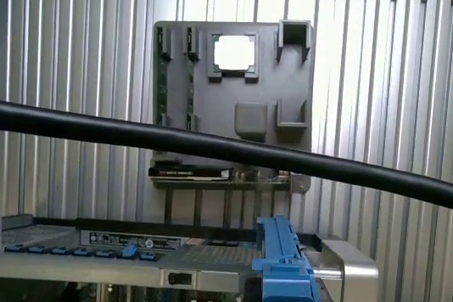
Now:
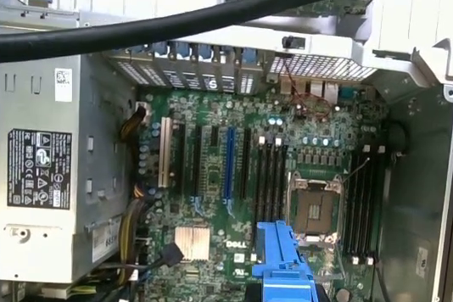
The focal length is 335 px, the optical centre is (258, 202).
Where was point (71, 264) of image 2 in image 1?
out of view
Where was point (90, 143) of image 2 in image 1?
out of view
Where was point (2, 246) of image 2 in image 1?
out of view
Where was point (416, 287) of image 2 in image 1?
out of view
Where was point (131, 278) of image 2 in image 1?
out of view
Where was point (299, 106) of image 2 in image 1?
hidden
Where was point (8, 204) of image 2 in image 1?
out of view
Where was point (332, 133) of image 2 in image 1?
hidden
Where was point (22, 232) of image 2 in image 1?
out of view
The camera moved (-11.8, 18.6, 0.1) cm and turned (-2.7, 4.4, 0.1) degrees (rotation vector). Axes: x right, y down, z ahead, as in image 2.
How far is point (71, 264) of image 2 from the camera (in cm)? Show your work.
Match in image 1: out of view, so can't triangulate
Depth by eye: about 28.5 cm
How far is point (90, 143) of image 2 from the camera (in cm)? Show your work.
Match in image 1: out of view, so can't triangulate
Depth by eye: about 29.7 cm
